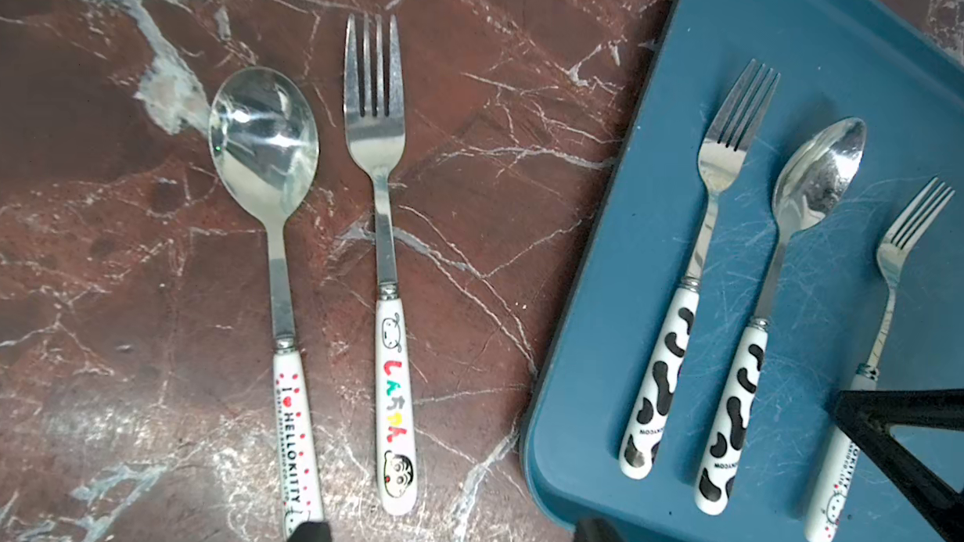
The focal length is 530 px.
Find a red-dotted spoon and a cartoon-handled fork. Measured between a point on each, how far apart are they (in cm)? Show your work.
Red-dotted spoon: at (273, 219), depth ≈ 19.5 cm
Cartoon-handled fork: at (383, 262), depth ≈ 20.6 cm
Difference across the image ≈ 4.2 cm
Depth difference = 20.6 − 19.5 = 1.1 cm
Distance = √(difference across the image² + depth difference²) = √(4.2² + 1.1²) = 4.3 cm
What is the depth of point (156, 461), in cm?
19.3
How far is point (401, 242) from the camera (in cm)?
21.4
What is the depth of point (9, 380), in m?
0.179
